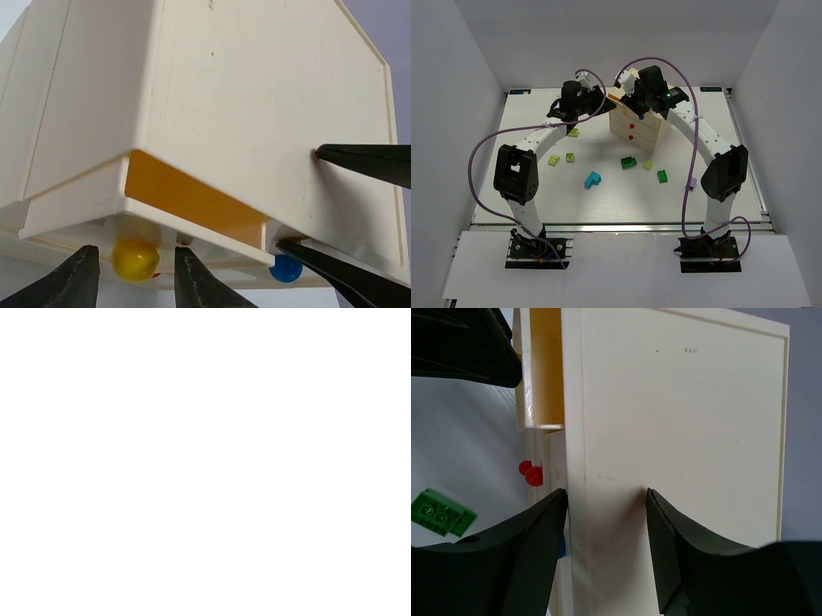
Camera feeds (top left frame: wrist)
### With respect to the gripper, is the blue knob at [285, 268] located on the left or on the right?
A: right
B: left
A

### Still short of the blue knob at [285, 268] after the jaws advance 5.3 centimetres straight ahead?
A: No
B: Yes
A

